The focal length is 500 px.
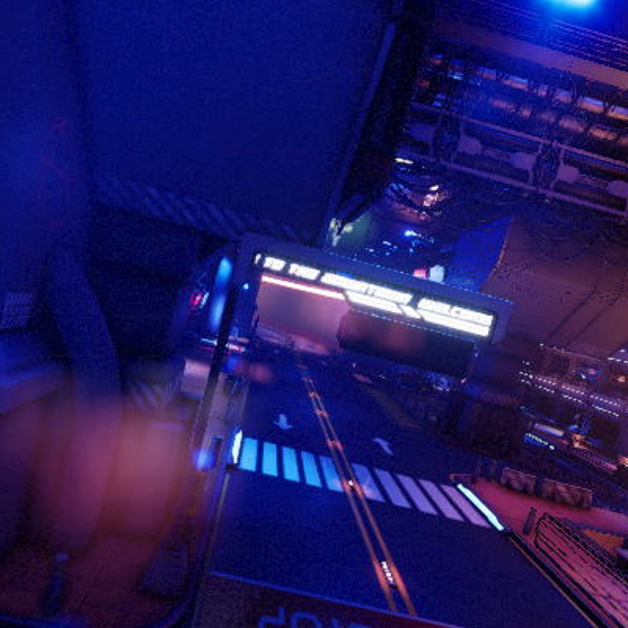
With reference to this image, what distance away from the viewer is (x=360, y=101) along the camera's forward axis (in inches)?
349

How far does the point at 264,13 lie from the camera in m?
8.07

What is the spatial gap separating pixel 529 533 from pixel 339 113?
16968mm

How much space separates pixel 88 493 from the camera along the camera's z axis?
9668 mm

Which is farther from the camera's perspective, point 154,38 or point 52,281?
point 52,281

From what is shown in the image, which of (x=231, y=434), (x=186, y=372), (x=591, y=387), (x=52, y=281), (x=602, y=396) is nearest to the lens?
(x=52, y=281)

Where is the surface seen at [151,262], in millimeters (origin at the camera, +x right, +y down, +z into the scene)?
(-3713, -1117, 11324)

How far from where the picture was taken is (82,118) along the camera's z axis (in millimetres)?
9485

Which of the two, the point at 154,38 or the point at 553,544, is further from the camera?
the point at 553,544

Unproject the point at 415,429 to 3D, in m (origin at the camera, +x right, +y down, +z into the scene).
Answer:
(6.64, 7.79, 33.30)

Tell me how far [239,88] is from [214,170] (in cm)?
171

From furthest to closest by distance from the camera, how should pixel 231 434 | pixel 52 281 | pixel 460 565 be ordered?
pixel 231 434 → pixel 460 565 → pixel 52 281

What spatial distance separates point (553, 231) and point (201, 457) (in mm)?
22897

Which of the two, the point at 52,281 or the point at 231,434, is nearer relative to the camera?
the point at 52,281

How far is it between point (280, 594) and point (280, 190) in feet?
28.7

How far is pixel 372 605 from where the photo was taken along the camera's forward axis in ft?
37.3

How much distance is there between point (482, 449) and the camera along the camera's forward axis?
31.6 metres

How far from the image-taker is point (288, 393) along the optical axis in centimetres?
3394

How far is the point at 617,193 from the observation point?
25.7 metres

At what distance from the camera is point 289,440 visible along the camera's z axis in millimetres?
22912

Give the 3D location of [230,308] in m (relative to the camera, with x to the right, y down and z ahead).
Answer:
(-1.61, -0.07, 9.45)

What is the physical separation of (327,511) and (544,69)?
2061cm

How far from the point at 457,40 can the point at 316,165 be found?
55.1ft
